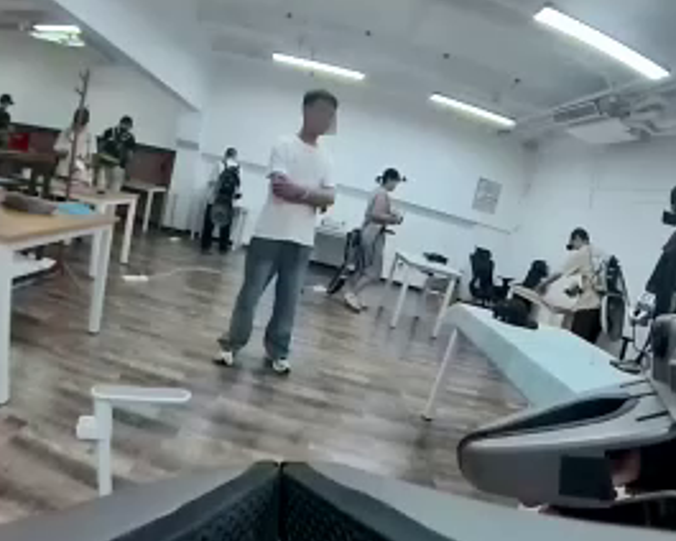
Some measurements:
**How distant is the spot at <565, 149> from the spot at <493, 26>?
[A] 4.23 m [B] 6.39 m [C] 2.79 m [D] 1.85 m**
[C] 2.79 m

**Report the depth value at the spot at <565, 149>.
[A] 5.70 m [B] 10.77 m**
[A] 5.70 m

**Along the viewing direction, how far away is the spot at <218, 366>?
[A] 1.09 m [B] 2.25 m**
[B] 2.25 m

**I'd like the distance from the camera to the spot at <108, 271>.
[A] 3.26 m [B] 4.76 m [C] 1.53 m [D] 2.23 m**
[A] 3.26 m

**Work out how far the spot at <381, 151> is from the spot at <108, 271>.
[A] 2.88 m [B] 4.43 m [C] 10.42 m [D] 6.79 m**
[B] 4.43 m

